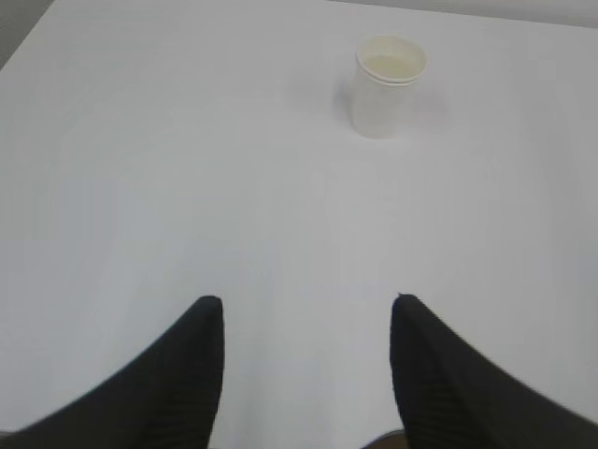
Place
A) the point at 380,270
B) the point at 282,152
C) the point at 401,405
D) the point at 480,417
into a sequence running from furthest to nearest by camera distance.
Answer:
the point at 282,152, the point at 380,270, the point at 401,405, the point at 480,417

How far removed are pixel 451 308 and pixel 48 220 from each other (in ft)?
1.167

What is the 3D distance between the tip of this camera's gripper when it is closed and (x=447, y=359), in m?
0.043

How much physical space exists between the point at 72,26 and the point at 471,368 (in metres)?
0.650

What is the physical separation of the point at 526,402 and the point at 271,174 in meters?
0.397

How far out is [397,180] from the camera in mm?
465

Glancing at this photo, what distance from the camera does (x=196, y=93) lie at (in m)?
0.525

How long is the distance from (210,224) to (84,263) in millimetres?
108

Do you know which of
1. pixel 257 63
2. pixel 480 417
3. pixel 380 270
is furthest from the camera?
pixel 257 63

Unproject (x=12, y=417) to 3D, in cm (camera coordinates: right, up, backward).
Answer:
(-19.3, -14.0, -31.2)

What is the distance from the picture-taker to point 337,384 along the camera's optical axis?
1.111 feet

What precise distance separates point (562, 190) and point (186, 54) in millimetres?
451

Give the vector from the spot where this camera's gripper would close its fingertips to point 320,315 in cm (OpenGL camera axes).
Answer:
(1.5, -5.4, -25.0)

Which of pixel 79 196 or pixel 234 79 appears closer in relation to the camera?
pixel 79 196

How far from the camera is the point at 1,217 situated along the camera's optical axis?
0.407 metres

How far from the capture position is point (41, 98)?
50.2cm

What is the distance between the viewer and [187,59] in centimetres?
56.2

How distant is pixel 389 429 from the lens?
0.323 meters

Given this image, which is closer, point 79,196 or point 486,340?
point 486,340

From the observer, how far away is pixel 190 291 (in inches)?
14.80

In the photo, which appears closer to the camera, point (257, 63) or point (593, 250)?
point (593, 250)

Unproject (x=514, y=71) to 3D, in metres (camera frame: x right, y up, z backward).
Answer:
(0.274, 0.175, -0.591)

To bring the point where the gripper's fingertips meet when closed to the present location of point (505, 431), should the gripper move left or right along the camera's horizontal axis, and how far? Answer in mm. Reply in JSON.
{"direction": "right", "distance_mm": 26}

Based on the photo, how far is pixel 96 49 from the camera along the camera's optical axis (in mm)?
562

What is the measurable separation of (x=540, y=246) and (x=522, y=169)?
97 millimetres

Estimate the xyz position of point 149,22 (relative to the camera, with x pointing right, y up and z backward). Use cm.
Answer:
(-19.4, 24.2, -60.2)

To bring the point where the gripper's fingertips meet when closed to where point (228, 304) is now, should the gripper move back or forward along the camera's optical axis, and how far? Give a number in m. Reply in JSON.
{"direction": "forward", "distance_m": 0.251}
